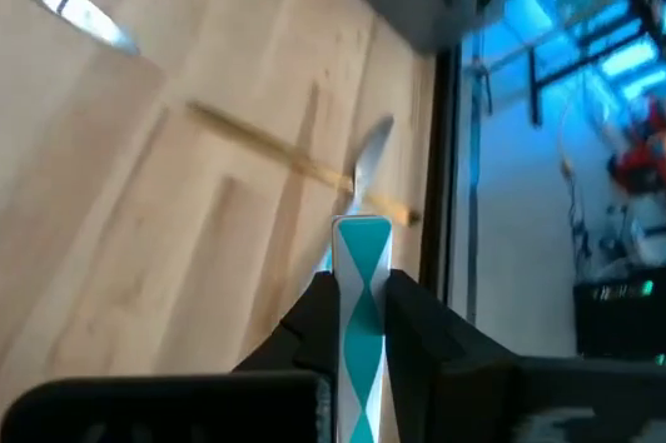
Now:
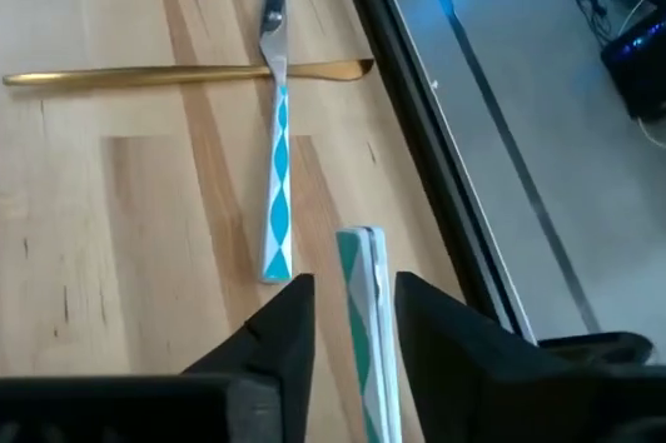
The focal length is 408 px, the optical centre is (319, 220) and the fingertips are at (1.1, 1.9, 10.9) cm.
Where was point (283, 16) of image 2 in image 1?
[381, 151]
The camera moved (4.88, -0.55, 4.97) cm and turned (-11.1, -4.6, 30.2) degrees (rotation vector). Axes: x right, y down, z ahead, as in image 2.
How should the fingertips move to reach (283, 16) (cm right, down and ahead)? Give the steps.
Match in image 1: (381, 151)
Lens distortion: small
Without the rotation = (381, 151) rotated by (11.1, 4.6, -30.2) degrees = (350, 35)
Shift in x = 350 - 283 = 67 px
Pixels from centre = 350 - 319 = 31 px
Depth = (focal length * move right - pixels from centre * move ahead) / shift = (408 * 4.88 - 31 * 4.97) / 67 = (1991.04 - 154.07) / 67 = 1836.97 / 67 = 27.4 cm
Right of the camera ≈ -2.5 cm
Down from the camera ≈ -13.8 cm
Offset = (right, down, depth) - fingertips = (-2.5, -13.8, 27.4) - (1.1, 1.9, 10.9) = (-3.6, -15.7, 16.5) cm
Between the fingers? no
